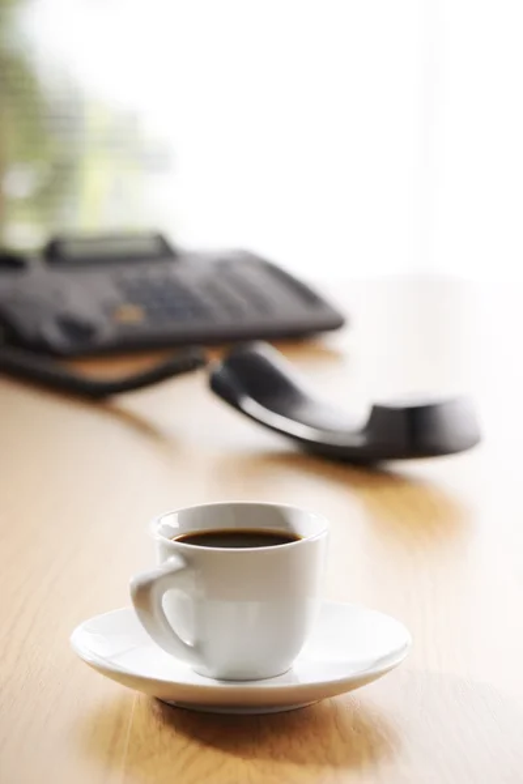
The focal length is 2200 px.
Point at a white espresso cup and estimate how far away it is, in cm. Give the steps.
Location: (233, 588)
Edge pixels: (144, 627), (324, 546)
Span in pixels = sqrt((324 - 144)**2 + (627 - 546)**2) = 197 px
Actual span ~ 7.1 cm
Depth = focal length * actual span / span in pixels = 2200 * 7.1 / 197 = 79.3 cm
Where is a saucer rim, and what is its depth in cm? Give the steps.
Location: (239, 685)
Edge pixels: (80, 656), (409, 651)
Span in pixels = sqrt((409 - 80)**2 + (656 - 651)**2) = 329 px
Actual span ~ 11.9 cm
Depth = focal length * actual span / span in pixels = 2200 * 11.9 / 329 = 79.6 cm
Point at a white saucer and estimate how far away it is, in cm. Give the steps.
Location: (309, 681)
Edge pixels: (86, 663), (405, 655)
Span in pixels = sqrt((405 - 86)**2 + (663 - 655)**2) = 319 px
Actual span ~ 11.7 cm
Depth = focal length * actual span / span in pixels = 2200 * 11.7 / 319 = 80.7 cm
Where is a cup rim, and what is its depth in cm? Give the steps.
Location: (229, 505)
Edge pixels: (148, 527), (327, 523)
Span in pixels = sqrt((327 - 148)**2 + (527 - 523)**2) = 179 px
Actual span ~ 6.7 cm
Depth = focal length * actual span / span in pixels = 2200 * 6.7 / 179 = 82.3 cm
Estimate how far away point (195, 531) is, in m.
0.840
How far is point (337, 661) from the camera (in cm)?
81.0
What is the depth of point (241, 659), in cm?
79.6
